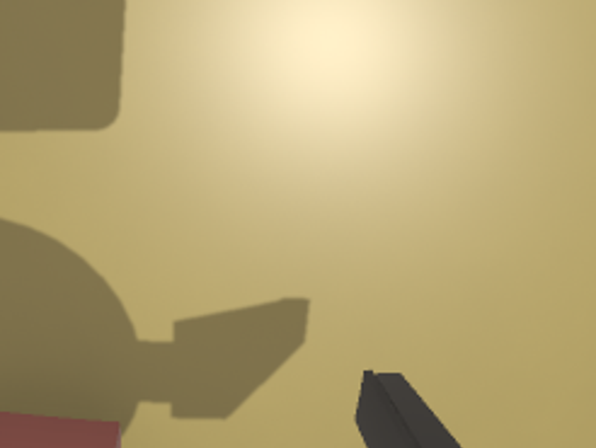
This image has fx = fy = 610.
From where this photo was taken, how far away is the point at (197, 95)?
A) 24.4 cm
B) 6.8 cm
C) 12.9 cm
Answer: C
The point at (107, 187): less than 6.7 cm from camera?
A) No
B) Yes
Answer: A
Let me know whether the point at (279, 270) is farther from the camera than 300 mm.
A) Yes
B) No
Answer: B
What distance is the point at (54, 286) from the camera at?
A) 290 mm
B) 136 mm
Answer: B
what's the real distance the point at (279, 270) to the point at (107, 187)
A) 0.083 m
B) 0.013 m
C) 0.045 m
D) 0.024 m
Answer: C
